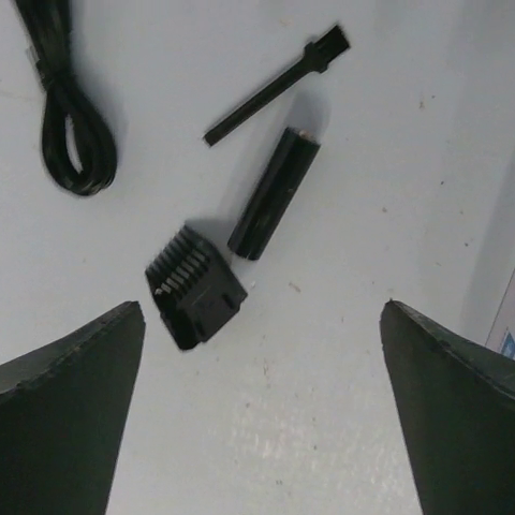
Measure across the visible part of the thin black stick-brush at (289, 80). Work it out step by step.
Real size ≈ 7.1 cm
Edges: (225, 136), (344, 33)
Size in pixels = √((344 − 225)² + (136 − 33)²) = 157 px
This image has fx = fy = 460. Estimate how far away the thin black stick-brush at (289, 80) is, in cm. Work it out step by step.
Depth = focal length × real size / size in pixels = 460 × 7.1 / 157 = 20.8 cm
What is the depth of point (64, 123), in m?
0.23
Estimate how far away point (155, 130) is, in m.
0.23
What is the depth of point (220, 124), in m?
0.22
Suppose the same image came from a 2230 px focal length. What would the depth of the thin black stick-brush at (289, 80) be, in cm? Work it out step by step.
Depth = focal length × real size / size in pixels = 2230 × 7.1 / 157 = 100.8 cm
